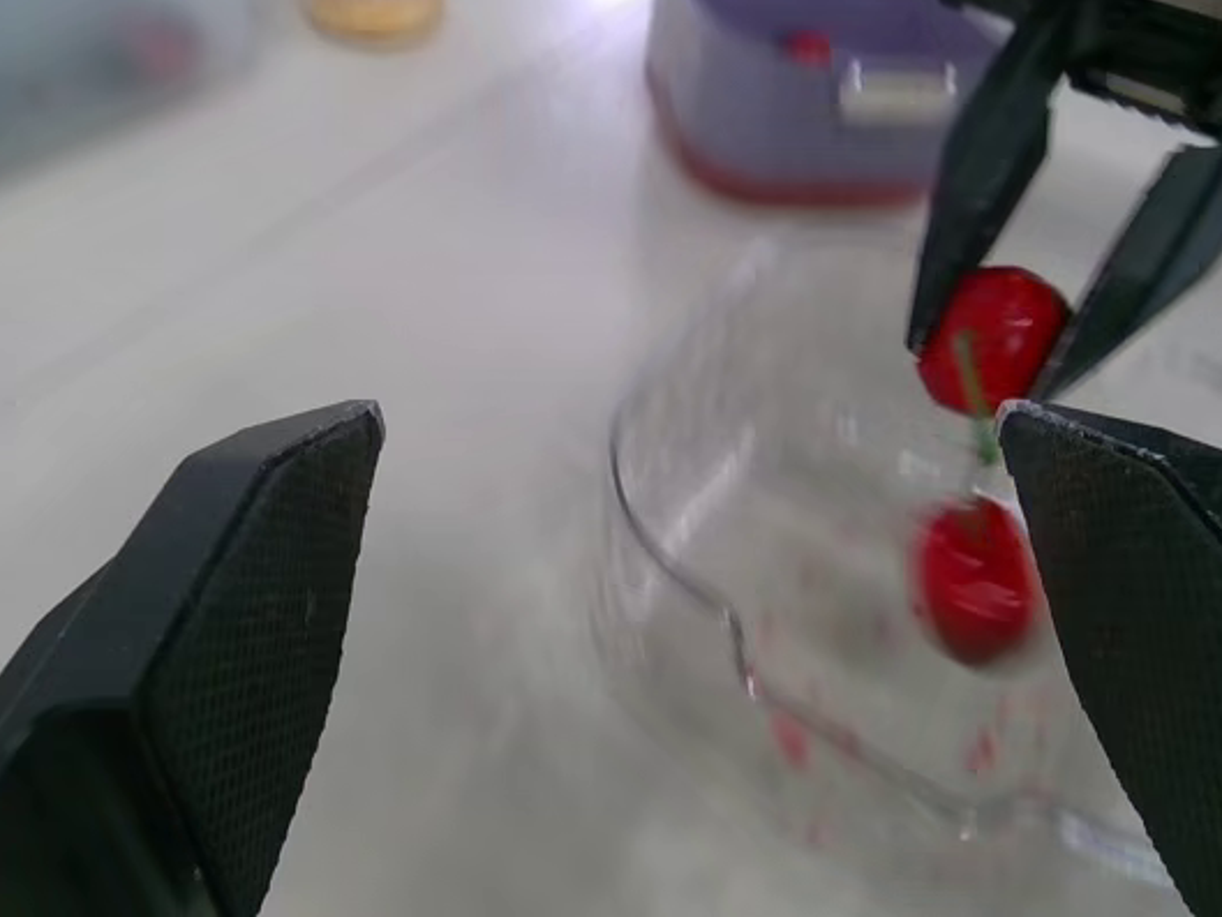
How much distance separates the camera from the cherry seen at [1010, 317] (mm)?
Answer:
Somewhere near 151 millimetres.
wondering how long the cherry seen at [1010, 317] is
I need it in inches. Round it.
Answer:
Looks like 1 inch.
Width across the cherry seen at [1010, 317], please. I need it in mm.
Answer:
About 20 millimetres.
